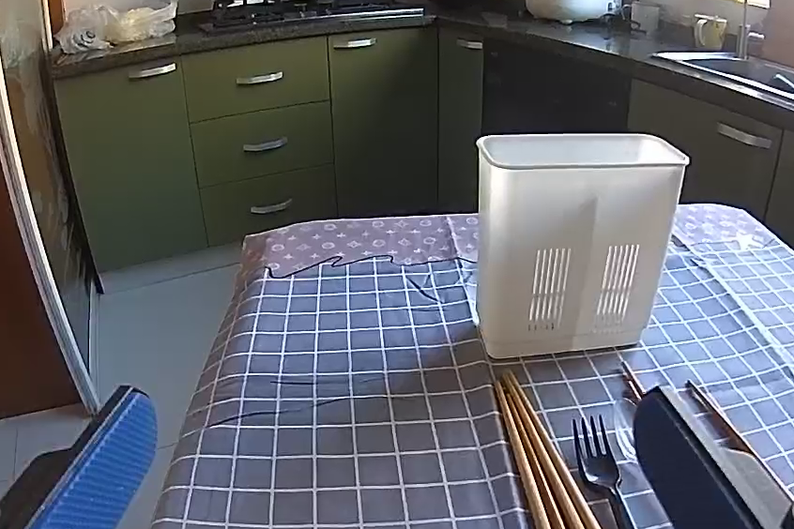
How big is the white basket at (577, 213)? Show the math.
Physical size ≈ 16.4 cm
Edges: (582, 134), (582, 349)
Apparent size = 349 - 134 = 215 px
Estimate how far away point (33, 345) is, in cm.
119.1
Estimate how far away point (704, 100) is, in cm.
100.9
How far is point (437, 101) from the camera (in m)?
2.028
